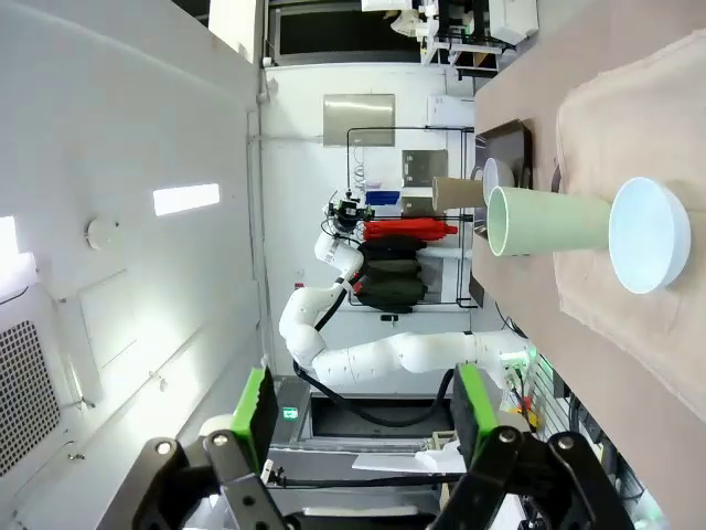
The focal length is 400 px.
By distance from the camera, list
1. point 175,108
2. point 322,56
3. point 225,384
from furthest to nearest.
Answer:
1. point 322,56
2. point 225,384
3. point 175,108

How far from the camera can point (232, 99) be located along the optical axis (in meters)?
3.532

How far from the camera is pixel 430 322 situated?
480.7 centimetres

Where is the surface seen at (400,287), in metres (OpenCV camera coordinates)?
(0.474, 0.153, 4.376)

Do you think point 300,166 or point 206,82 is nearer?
point 206,82

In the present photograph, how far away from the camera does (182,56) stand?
248.2 centimetres

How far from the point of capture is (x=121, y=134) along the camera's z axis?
195.4 cm

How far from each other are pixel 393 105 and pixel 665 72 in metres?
4.361

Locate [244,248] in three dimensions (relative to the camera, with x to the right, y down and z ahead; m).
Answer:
(-1.221, -0.265, 4.192)

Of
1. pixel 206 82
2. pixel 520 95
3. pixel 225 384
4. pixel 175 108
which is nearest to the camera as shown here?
pixel 520 95

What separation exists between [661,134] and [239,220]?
4053 mm

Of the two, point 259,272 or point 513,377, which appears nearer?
point 513,377

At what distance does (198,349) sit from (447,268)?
2.944 meters

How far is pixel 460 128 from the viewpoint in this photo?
4.291m

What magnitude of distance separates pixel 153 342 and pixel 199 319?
72.7 centimetres

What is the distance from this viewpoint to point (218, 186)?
11.286 feet

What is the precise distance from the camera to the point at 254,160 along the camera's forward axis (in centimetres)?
428.2

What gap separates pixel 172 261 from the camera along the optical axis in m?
2.702

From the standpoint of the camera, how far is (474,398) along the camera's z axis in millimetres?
120

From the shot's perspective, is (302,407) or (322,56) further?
(302,407)

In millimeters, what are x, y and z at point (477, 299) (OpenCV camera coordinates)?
(1368, 299, 4453)

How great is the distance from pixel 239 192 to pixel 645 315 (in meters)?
4.029

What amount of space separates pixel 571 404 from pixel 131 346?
2327 millimetres
